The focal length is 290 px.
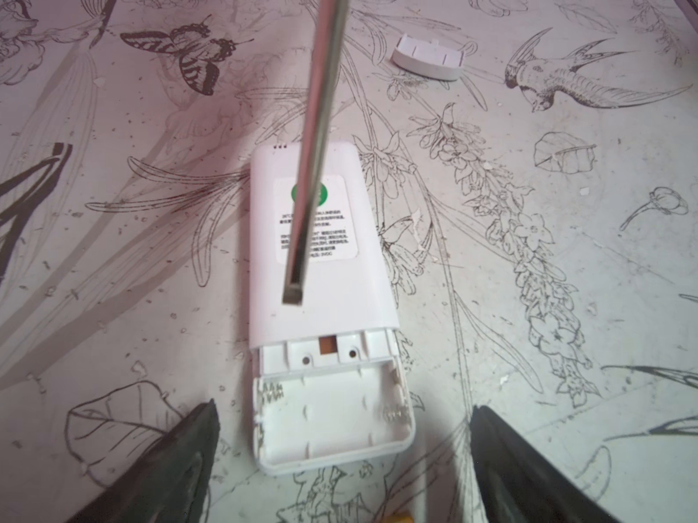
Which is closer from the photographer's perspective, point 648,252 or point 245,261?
point 245,261

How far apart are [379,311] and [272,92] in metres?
0.153

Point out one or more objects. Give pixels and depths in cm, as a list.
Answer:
- white remote control [324,271]: 11.2 cm
- loose white battery cover [429,59]: 21.0 cm

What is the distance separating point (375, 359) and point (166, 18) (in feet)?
0.892

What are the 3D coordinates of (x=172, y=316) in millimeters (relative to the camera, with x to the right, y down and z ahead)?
(-71, 21, 116)

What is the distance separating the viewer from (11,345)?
0.346 ft

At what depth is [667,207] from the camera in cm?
17.0

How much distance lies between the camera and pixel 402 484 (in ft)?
0.327

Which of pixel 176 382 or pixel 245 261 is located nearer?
pixel 176 382

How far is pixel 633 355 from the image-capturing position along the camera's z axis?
128 mm

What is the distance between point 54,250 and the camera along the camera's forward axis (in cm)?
12.3

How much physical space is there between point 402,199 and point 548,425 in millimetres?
107

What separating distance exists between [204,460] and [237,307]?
5.0cm

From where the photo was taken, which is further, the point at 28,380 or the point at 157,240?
the point at 157,240

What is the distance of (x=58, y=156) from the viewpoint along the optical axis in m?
0.146

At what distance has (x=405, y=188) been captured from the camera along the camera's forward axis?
0.159 meters

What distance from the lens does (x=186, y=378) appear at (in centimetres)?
10.7

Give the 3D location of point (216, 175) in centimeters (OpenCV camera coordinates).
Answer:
(-6.9, -4.2, 15.0)
